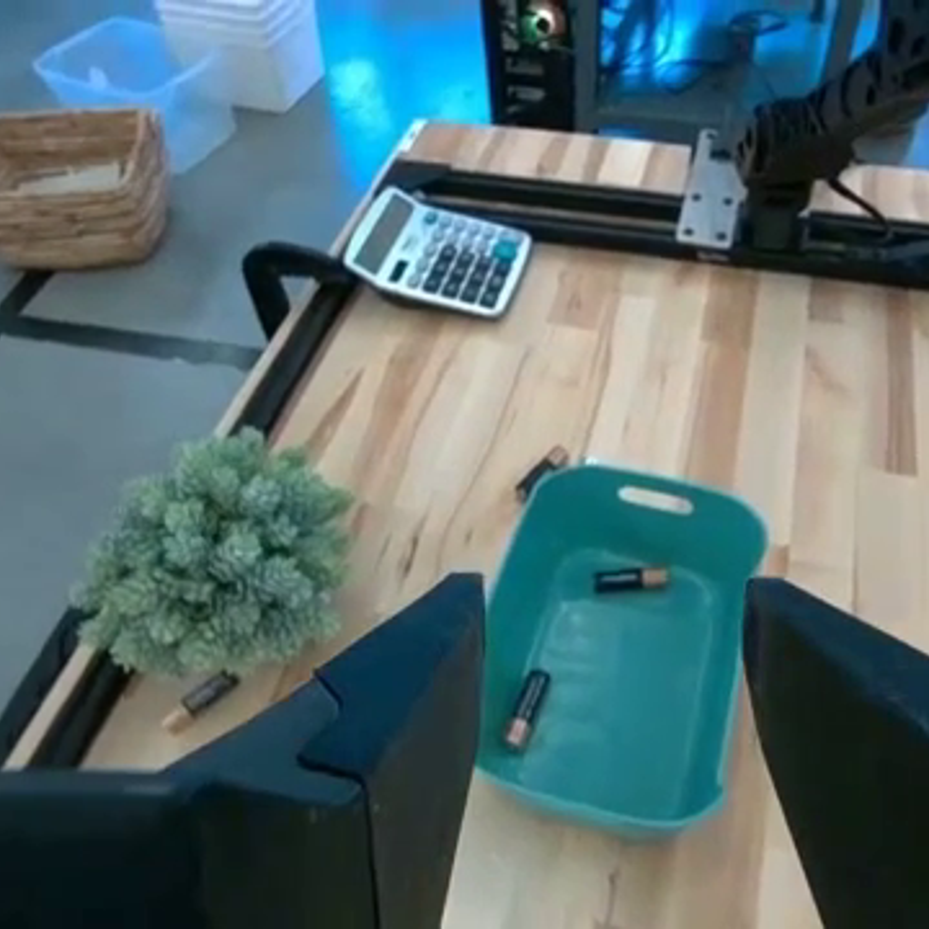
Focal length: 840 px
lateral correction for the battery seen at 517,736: left
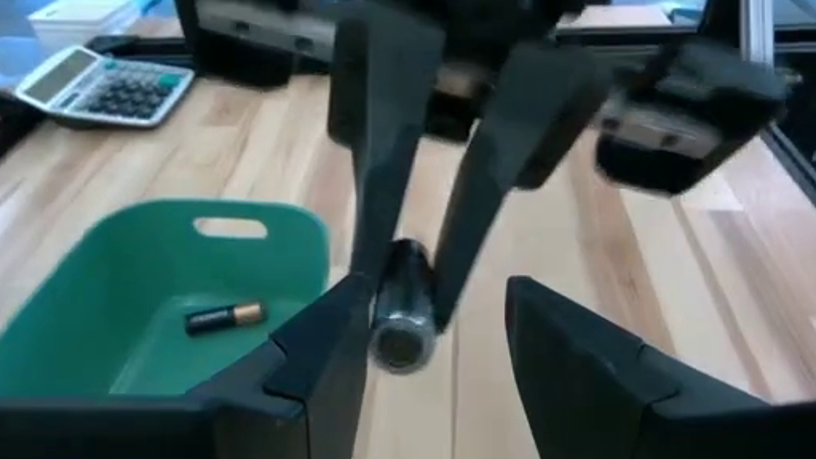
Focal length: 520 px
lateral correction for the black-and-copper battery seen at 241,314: left
